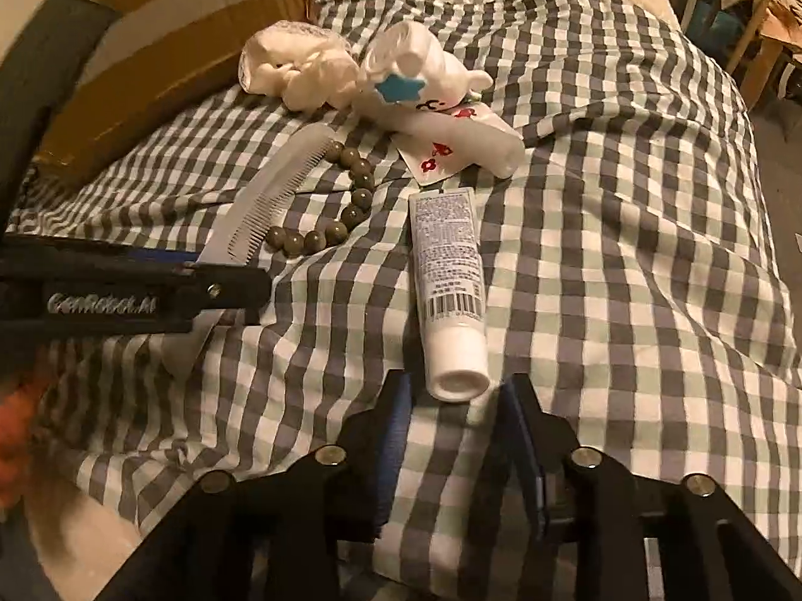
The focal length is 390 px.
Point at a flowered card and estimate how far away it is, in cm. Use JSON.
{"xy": [433, 155], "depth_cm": 21.2}
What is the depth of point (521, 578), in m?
0.087
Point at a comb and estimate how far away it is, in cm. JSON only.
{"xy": [269, 187], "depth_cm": 19.5}
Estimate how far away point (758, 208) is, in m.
0.193
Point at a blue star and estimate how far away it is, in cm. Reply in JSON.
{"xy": [400, 88], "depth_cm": 19.0}
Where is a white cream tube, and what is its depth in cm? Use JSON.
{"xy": [449, 269], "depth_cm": 14.1}
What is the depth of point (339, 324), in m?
0.156
